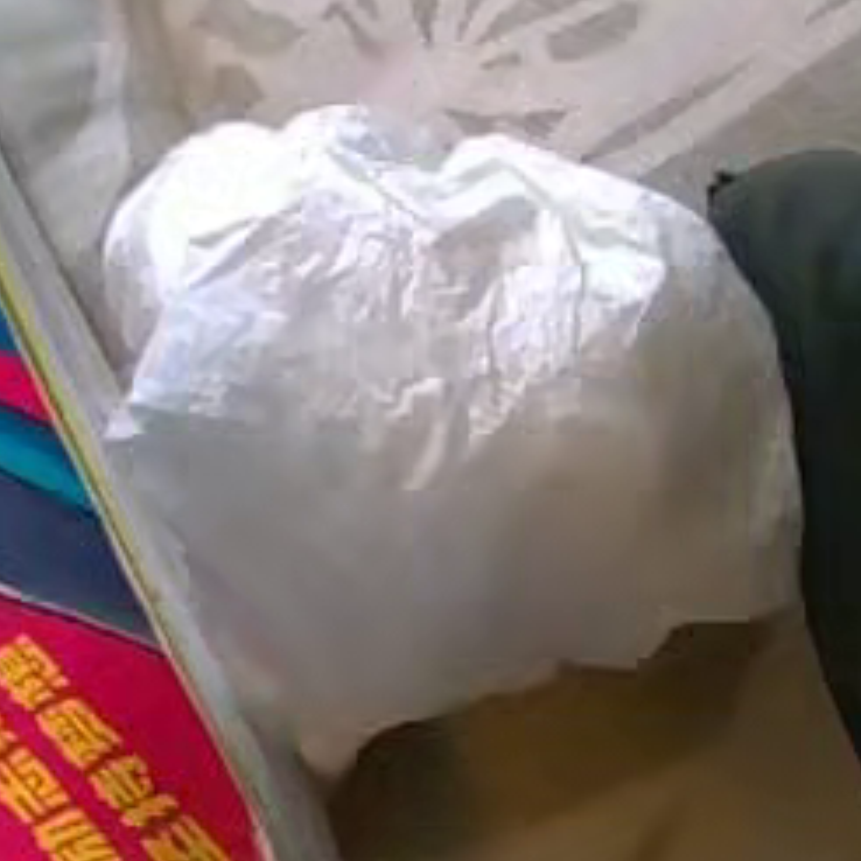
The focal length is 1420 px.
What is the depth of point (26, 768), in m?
0.12
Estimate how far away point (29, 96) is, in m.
0.13
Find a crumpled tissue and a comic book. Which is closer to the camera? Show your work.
Crumpled tissue: at (442, 414), depth ~ 8.5 cm
Comic book: at (1, 540), depth ~ 11.7 cm
Depths: 8.5 < 11.7
Closer to the camera: crumpled tissue
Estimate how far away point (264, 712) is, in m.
0.10
